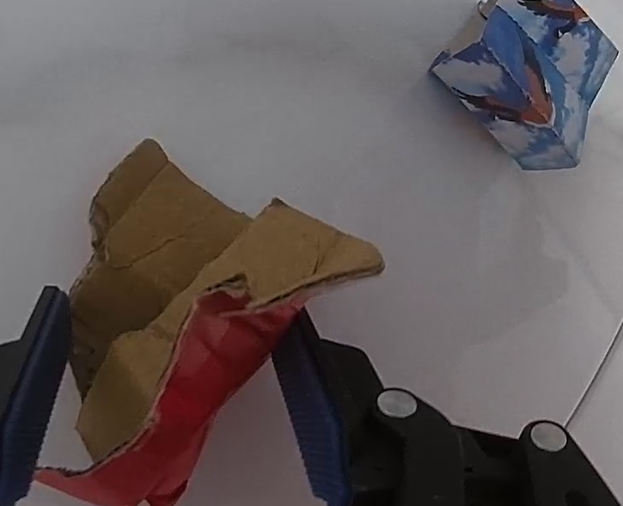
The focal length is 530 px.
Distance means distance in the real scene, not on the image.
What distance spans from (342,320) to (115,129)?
0.087 meters

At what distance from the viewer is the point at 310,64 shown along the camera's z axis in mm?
168

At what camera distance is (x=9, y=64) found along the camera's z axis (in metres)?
0.136

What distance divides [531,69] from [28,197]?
0.504 feet

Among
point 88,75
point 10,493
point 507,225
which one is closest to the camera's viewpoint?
point 10,493

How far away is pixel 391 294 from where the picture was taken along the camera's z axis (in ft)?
0.526

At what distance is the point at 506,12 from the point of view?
15.2cm

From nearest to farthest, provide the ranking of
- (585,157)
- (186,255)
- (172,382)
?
1. (172,382)
2. (186,255)
3. (585,157)

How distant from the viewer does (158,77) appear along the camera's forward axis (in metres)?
0.150

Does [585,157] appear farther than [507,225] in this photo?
Yes

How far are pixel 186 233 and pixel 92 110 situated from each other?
5.4 centimetres

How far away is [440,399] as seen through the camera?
0.523 ft

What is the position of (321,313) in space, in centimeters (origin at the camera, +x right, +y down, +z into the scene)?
(0.3, 1.7, 15.2)

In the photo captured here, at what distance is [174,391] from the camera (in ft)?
0.278

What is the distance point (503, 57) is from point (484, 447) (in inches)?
4.11

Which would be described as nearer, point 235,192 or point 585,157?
point 235,192

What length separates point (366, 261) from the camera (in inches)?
3.93

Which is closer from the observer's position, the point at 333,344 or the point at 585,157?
the point at 333,344

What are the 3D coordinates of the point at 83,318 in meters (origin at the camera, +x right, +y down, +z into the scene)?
(-0.050, 0.016, 0.110)

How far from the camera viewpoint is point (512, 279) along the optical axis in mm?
177

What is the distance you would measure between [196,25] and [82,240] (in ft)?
0.262

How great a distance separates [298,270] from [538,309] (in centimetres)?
11.9

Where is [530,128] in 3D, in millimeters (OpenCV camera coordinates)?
(69, -34, 149)
